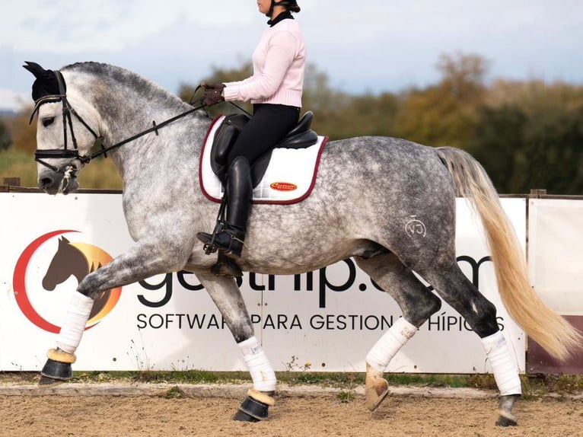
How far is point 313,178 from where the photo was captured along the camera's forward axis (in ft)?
34.6

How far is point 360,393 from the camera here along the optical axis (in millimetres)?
13078

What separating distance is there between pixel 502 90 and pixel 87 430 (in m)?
25.1

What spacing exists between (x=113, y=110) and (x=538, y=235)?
15.2 feet

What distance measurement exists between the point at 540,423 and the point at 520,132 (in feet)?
80.3

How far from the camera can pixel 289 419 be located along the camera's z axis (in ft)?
37.7

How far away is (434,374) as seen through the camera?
14172 mm

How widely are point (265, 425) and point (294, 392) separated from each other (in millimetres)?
2183

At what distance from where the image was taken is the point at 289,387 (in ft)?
44.0

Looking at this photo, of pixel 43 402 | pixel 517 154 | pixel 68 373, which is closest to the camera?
pixel 68 373

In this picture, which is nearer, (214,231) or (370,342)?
(214,231)

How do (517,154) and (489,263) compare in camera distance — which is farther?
(517,154)

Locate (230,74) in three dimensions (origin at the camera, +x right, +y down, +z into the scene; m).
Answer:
(-1.80, -4.30, 45.94)

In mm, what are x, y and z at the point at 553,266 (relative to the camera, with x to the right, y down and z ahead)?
(2383, 439, 14000)

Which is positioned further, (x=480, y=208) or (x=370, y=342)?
(x=370, y=342)

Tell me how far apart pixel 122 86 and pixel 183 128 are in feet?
1.81

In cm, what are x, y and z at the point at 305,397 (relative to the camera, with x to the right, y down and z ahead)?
(12, 152, 1315)

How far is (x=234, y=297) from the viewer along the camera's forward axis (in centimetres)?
1145

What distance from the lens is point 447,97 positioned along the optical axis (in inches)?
1439

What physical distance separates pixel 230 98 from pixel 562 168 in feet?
87.6

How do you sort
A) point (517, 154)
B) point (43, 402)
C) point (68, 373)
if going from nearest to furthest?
point (68, 373) → point (43, 402) → point (517, 154)

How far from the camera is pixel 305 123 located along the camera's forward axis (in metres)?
11.0

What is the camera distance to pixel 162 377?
13906mm
